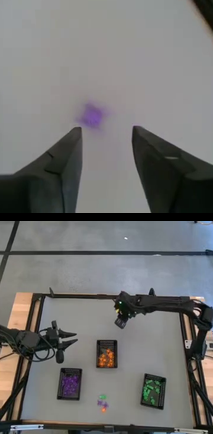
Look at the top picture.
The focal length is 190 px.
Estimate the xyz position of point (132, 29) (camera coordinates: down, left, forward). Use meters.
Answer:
(-0.076, -0.025, 0.192)

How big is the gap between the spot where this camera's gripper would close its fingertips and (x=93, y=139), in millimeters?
73

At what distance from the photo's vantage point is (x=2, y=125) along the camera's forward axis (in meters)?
0.171

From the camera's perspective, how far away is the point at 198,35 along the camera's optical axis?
199 millimetres

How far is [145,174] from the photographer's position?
8.8cm

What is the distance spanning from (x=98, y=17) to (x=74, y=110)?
0.311 feet

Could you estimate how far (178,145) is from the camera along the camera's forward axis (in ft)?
0.623

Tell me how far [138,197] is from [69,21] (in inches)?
7.12

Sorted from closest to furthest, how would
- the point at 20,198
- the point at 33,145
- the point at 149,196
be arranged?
the point at 20,198, the point at 149,196, the point at 33,145

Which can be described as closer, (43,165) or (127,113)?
(43,165)

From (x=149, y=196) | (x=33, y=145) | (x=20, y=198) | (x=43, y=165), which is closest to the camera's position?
(x=20, y=198)

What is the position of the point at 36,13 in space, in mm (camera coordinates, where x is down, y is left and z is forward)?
(-92, 69, 182)

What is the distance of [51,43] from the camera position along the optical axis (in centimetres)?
18.2

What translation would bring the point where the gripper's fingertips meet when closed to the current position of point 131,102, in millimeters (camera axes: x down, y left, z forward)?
(-22, -23, 78)

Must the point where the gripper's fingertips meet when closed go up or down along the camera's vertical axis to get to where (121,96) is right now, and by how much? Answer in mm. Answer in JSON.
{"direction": "up", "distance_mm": 28}

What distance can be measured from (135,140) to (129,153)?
8.8 centimetres

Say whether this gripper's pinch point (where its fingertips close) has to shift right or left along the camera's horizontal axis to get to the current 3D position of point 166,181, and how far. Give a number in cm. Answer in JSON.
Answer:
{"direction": "right", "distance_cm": 2.1}

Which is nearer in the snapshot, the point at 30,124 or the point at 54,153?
the point at 54,153

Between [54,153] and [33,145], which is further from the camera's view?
[33,145]

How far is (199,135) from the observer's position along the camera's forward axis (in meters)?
0.193

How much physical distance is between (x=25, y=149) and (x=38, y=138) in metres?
0.015

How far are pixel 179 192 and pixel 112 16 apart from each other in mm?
173

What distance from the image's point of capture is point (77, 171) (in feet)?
0.278

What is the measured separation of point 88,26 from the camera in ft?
0.615

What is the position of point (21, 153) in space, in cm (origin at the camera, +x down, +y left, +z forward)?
(4.3, 7.9, 17.2)

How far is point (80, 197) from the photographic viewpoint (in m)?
0.176

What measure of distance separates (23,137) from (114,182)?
0.095 meters
